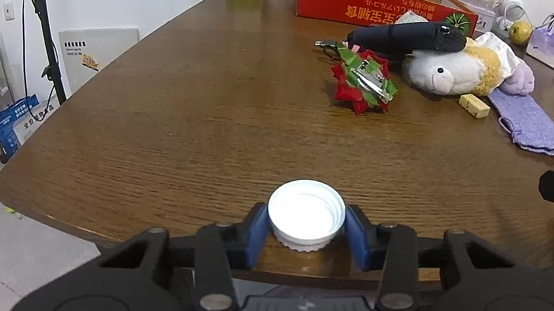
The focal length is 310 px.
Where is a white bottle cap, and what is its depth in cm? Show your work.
Location: (305, 210)
Edge pixels: (306, 179), (306, 251)
Span in the image = 251 - 179 = 72 px
Real span ~ 3.9 cm
Depth = focal length * real span / span in the image = 310 * 3.9 / 72 = 16.8 cm
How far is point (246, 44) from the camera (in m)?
0.387
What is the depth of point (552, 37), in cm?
55.4
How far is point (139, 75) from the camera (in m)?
0.296
